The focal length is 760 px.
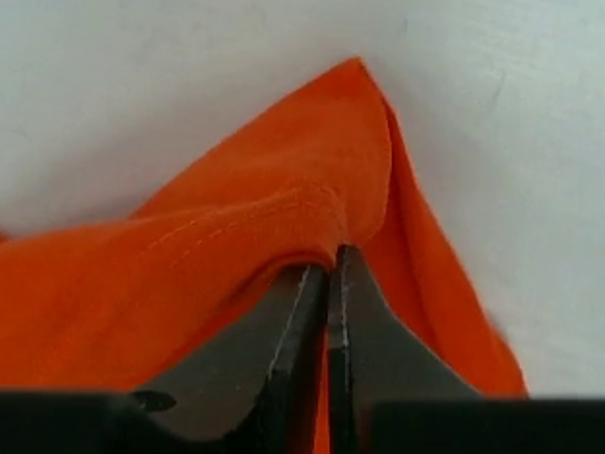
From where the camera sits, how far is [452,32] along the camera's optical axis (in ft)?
0.667

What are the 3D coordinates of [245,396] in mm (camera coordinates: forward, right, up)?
(78, -6, -17)

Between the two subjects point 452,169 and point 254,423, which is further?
point 452,169

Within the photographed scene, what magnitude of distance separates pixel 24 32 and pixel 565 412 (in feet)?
0.692

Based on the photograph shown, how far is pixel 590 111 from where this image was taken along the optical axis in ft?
0.673

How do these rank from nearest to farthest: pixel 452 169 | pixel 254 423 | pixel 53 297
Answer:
pixel 254 423 < pixel 53 297 < pixel 452 169

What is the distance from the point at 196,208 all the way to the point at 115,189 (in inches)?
1.87

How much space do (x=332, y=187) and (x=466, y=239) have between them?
61mm

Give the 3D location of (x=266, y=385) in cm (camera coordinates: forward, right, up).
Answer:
(8.2, -0.4, -1.7)

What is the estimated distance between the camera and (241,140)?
20.3 centimetres

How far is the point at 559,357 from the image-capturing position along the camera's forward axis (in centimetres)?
22.4

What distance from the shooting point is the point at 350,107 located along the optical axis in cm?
20.0

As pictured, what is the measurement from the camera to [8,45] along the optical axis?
0.215 meters

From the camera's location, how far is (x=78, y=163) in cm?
22.2

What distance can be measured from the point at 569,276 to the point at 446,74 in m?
0.069

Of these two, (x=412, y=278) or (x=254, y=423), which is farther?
(x=412, y=278)

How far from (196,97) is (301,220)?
76 millimetres

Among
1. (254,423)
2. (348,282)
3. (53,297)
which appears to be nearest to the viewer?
(254,423)

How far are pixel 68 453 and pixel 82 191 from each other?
0.652 feet

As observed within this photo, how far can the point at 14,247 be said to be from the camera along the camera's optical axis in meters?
0.203

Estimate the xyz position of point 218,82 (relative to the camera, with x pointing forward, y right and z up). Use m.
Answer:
(0.212, -0.023, 0.040)

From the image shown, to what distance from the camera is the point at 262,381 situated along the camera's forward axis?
0.084 m
